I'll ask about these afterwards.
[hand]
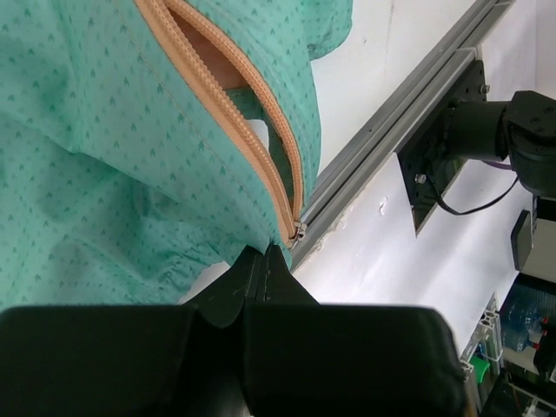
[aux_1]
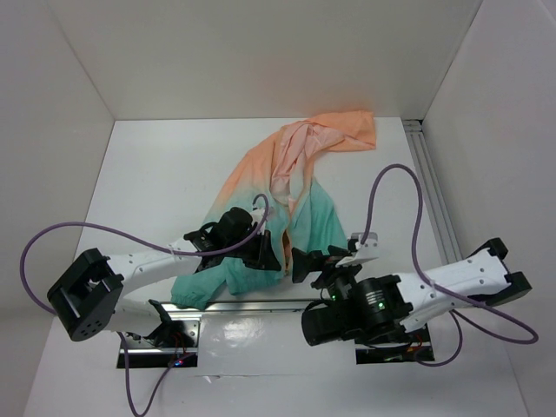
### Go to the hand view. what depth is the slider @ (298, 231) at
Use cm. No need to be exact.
Approximately 15 centimeters.

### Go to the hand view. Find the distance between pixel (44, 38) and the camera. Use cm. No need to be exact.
Close to 13 centimeters.

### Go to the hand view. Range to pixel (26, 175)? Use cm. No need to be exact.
14 centimeters from the camera.

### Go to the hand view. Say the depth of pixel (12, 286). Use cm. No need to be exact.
15 centimeters from the camera.

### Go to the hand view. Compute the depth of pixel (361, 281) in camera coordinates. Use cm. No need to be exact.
About 34 centimeters.

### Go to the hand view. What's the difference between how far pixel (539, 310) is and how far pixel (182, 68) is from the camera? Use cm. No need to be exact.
Roughly 341 centimeters farther from the camera.

